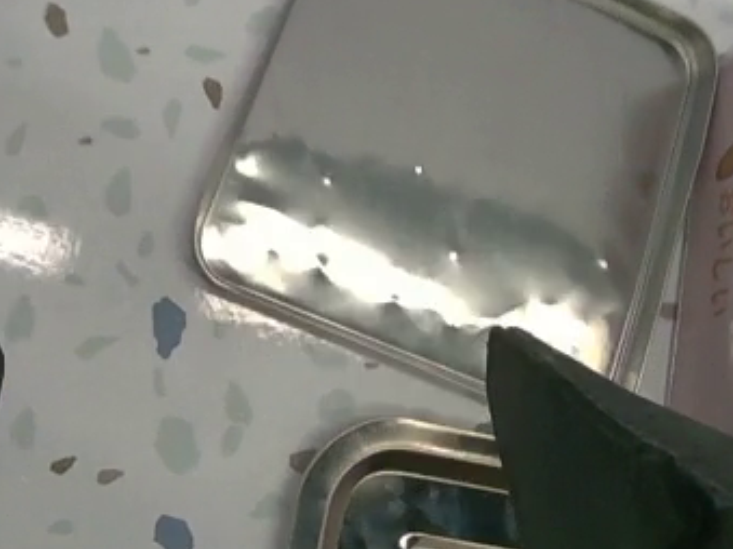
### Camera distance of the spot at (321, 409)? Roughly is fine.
The depth is 32 centimeters.

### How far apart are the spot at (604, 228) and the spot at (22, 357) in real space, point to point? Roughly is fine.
Roughly 24 centimeters.

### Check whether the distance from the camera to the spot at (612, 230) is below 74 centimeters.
yes

